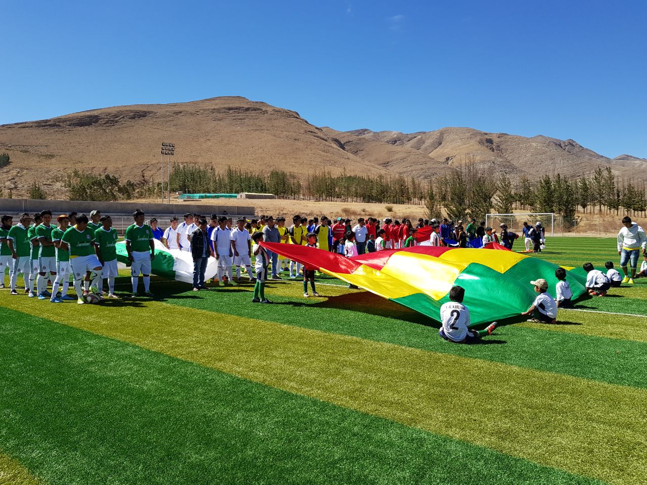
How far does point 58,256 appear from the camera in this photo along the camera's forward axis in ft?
36.1

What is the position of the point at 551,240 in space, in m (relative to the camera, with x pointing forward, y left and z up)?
(37.34, -18.18, 0.14)

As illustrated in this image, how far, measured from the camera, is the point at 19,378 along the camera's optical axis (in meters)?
5.98

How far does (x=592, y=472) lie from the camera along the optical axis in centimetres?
383

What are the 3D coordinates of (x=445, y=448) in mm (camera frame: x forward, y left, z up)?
(4234, -1103, -1861)

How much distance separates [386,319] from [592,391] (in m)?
4.33

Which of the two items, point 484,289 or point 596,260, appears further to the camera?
point 596,260

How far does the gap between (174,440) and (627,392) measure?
5.08m

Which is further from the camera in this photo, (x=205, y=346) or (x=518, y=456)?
(x=205, y=346)

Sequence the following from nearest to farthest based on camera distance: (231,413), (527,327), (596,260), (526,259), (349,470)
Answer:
(349,470) < (231,413) < (527,327) < (526,259) < (596,260)

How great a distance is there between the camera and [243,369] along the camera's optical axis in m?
6.42

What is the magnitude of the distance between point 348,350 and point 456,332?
1.78 meters

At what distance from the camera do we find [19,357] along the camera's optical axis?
6.85 m

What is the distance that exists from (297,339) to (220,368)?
1.77 metres

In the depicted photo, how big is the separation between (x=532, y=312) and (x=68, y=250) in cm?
1020

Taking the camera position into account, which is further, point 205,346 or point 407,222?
point 407,222

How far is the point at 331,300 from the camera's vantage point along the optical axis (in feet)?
37.8

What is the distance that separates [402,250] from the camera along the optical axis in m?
11.5

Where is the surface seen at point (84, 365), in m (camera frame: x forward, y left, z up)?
(6.54, 3.34, -1.71)

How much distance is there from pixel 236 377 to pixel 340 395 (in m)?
1.46

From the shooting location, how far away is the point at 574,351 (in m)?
7.13

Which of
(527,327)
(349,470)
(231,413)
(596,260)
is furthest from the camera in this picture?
(596,260)

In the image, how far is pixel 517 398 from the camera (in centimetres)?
534
